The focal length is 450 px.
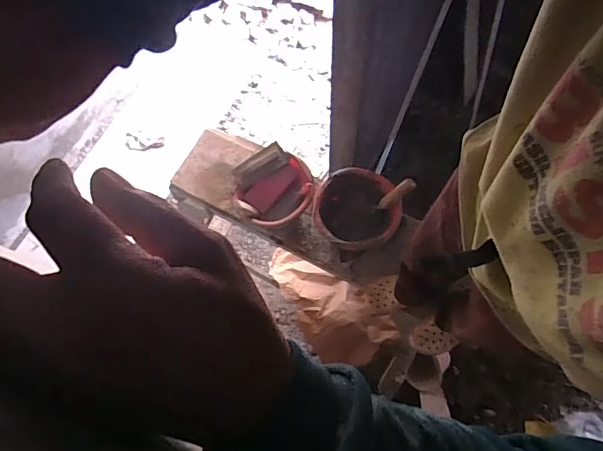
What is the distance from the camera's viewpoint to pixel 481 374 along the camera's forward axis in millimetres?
1926

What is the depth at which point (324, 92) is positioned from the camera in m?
2.523

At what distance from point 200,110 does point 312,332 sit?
1.591 m

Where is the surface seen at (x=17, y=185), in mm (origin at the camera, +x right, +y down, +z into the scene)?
(-121, -17, 192)

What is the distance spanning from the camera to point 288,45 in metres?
2.595

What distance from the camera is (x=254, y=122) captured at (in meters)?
2.468

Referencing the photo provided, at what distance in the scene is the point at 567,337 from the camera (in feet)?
1.072

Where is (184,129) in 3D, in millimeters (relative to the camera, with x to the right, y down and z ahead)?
(-665, -545, 2563)

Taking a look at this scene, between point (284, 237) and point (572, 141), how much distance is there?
3.608ft

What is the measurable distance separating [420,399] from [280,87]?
1.772 metres

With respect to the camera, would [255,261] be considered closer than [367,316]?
No

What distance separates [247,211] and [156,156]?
1.438 metres

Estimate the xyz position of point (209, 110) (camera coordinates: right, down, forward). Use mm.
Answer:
(-522, -657, 2563)

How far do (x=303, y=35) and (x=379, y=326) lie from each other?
1797 millimetres

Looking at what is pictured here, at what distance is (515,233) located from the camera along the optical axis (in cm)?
38.7

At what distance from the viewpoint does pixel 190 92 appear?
2.545 metres

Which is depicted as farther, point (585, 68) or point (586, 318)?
point (586, 318)

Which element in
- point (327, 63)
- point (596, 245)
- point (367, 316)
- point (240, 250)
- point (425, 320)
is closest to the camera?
point (596, 245)

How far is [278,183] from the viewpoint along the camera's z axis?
125.9 centimetres

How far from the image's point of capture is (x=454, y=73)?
160.5cm

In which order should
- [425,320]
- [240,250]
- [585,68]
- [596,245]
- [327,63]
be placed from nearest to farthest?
[585,68], [596,245], [425,320], [240,250], [327,63]

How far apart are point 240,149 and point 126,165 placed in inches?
46.68

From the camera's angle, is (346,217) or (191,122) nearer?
(346,217)
